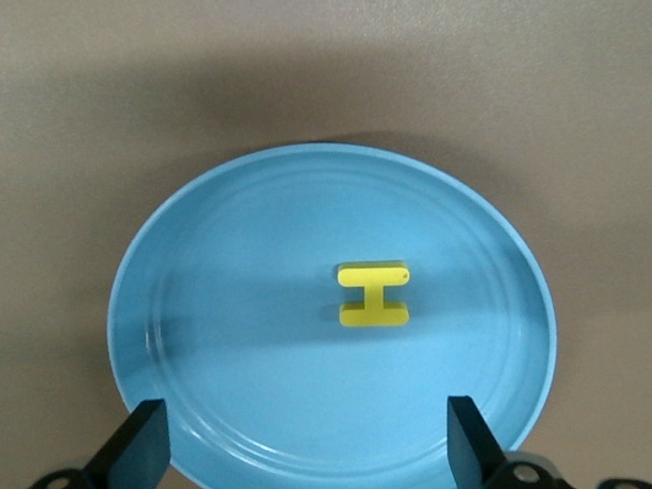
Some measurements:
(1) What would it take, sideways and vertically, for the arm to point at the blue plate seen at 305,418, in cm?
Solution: 0.6 to the left; 4.7 down
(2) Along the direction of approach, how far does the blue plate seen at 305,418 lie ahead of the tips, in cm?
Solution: 7.7
